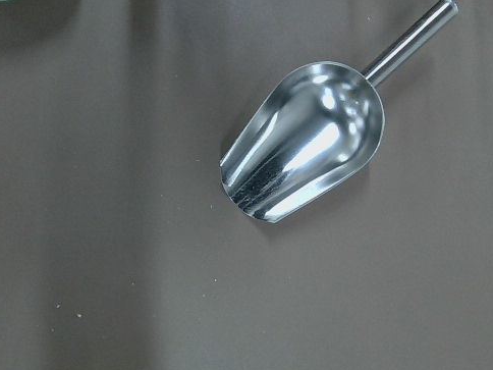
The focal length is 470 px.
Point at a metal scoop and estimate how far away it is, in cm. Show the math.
Pixel: (313, 134)
Edges: (302, 66), (381, 135)
Apparent size = sqrt((381 - 302)^2 + (135 - 66)^2) = 105 px
Physical size: about 8.5 cm
Depth = focal length * physical size / apparent size = 470 * 8.5 / 105 = 38.0 cm
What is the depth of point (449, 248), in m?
0.42
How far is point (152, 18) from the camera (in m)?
0.41
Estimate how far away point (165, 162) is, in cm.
40.8
